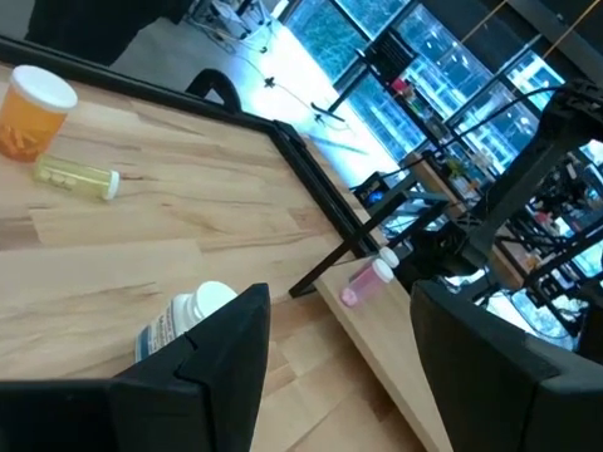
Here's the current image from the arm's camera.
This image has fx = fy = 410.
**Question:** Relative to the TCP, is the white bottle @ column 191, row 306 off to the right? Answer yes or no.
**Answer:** no

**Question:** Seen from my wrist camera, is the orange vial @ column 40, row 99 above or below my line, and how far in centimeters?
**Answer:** 4.4 up

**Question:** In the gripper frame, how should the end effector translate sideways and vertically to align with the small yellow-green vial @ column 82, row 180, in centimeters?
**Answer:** 20.2 left and 2.4 down

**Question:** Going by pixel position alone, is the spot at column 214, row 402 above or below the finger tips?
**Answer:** below

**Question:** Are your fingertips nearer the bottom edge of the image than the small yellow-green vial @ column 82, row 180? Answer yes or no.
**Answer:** yes

